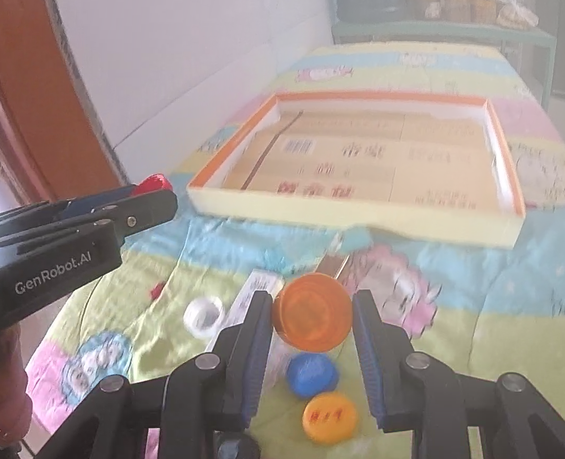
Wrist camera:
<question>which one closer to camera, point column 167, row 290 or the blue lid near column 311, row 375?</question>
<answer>Between point column 167, row 290 and the blue lid near column 311, row 375, the one closer to the camera is the blue lid near column 311, row 375.</answer>
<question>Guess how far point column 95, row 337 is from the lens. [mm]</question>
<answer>The camera depth at point column 95, row 337 is 241 mm.</answer>
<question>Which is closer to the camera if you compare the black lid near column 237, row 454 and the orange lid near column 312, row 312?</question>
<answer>Of the black lid near column 237, row 454 and the orange lid near column 312, row 312, the one in front from the camera's view is the orange lid.</answer>
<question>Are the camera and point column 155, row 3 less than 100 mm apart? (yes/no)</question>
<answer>No.</answer>
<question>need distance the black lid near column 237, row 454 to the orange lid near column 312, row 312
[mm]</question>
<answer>The 3D distance between the black lid near column 237, row 454 and the orange lid near column 312, row 312 comes to 106 mm.</answer>
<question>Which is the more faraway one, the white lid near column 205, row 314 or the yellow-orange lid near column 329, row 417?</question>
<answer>Looking at the white lid near column 205, row 314 and the yellow-orange lid near column 329, row 417, the one further back is the white lid.</answer>
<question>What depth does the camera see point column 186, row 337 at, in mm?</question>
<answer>The z-distance from the camera to point column 186, row 337 is 227 mm.</answer>
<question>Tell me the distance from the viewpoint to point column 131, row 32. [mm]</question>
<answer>The camera sees point column 131, row 32 at a depth of 310 mm.</answer>
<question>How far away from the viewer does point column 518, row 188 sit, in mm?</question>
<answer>Measured from the camera, point column 518, row 188 is 208 mm away.</answer>
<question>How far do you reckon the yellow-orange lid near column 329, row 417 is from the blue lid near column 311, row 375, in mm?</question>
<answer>The yellow-orange lid near column 329, row 417 and the blue lid near column 311, row 375 sit about 28 mm from each other.</answer>
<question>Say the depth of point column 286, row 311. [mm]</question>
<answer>The distance between the lens and point column 286, row 311 is 120 mm.</answer>
